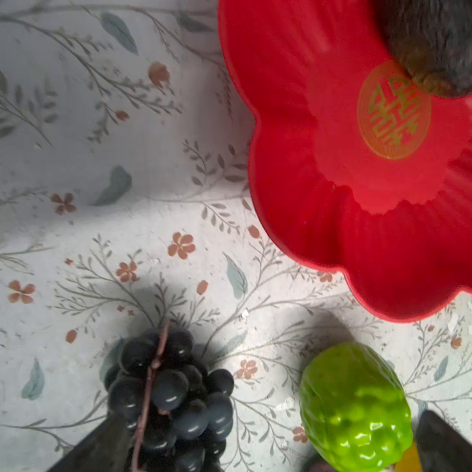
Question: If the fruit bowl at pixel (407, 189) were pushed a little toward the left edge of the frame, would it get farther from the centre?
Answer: no

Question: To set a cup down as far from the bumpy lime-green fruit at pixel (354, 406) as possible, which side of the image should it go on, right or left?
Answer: left

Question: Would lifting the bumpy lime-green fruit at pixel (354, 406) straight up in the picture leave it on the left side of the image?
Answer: no

